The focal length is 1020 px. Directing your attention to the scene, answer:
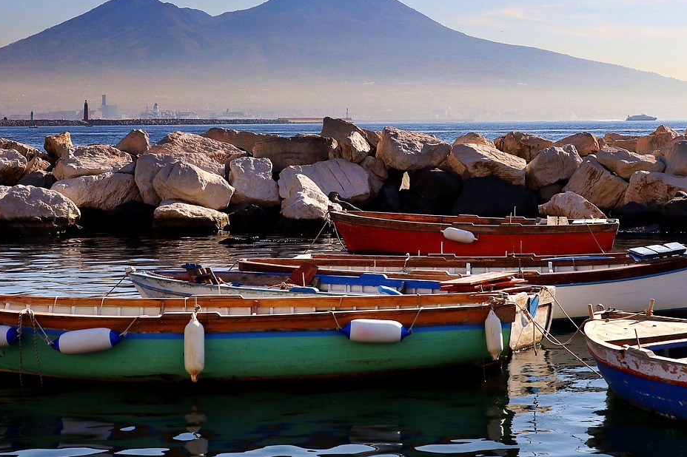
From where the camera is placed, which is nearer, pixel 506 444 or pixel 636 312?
pixel 506 444

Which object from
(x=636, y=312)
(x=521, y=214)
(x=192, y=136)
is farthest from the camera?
(x=192, y=136)

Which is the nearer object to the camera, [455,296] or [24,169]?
[455,296]

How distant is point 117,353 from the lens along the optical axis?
13.4 meters

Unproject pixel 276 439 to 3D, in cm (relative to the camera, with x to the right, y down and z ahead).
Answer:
(-70, 225, 1134)

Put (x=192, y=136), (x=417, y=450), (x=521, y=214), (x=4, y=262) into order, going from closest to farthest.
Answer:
(x=417, y=450), (x=4, y=262), (x=521, y=214), (x=192, y=136)

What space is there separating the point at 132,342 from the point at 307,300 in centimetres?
250

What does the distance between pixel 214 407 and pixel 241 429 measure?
3.41 ft

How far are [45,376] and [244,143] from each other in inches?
982

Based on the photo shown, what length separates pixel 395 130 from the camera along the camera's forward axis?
117 feet

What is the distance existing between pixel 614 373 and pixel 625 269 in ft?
18.8

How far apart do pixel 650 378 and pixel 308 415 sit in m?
3.97

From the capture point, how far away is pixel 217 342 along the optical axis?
43.3 feet

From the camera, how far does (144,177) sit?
108 ft

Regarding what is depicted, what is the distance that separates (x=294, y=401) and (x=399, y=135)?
74.0 feet

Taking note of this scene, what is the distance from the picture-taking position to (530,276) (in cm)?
1702

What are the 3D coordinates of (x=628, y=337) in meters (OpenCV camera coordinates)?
(3.59, 1.38, 12.73)

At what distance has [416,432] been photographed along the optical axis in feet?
38.0

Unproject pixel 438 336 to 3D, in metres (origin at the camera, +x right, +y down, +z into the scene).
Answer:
(1.25, 1.40, 13.44)

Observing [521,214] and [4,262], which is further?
[521,214]

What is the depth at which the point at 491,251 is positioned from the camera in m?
21.8

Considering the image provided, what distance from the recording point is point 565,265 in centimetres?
1883

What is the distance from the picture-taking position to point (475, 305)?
13387 millimetres
